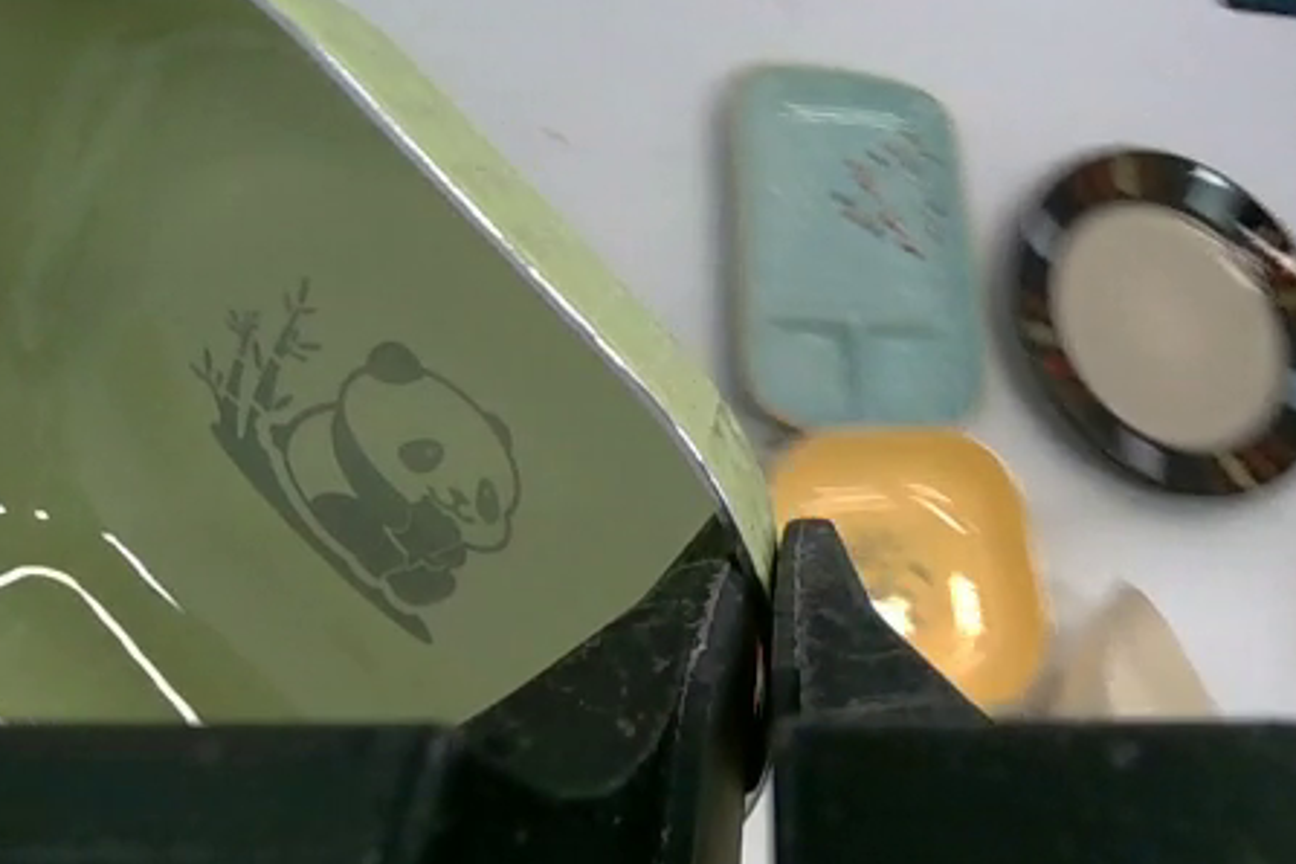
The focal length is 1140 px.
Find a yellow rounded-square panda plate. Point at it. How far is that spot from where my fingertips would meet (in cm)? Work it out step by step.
Where the fingertips would meet: at (772, 542), depth ≈ 14.9 cm
Yellow rounded-square panda plate: at (923, 503), depth ≈ 59.1 cm
Forward = object depth - fingertip depth = 59.1 - 14.9 = 44.2 cm
Right of the fingertips ≈ 6.2 cm
Down from the fingertips ≈ 2.9 cm
Distance = sqrt(forward^2 + right^2 + down^2) = sqrt(44.2^2 + 6.2^2 + 2.9^2) = 44.7 cm
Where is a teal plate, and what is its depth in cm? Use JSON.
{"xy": [856, 317], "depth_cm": 60.7}
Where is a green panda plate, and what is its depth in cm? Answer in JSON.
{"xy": [291, 424], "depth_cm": 17.6}
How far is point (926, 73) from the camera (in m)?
0.691
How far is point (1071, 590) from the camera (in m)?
0.606
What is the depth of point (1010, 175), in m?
0.685
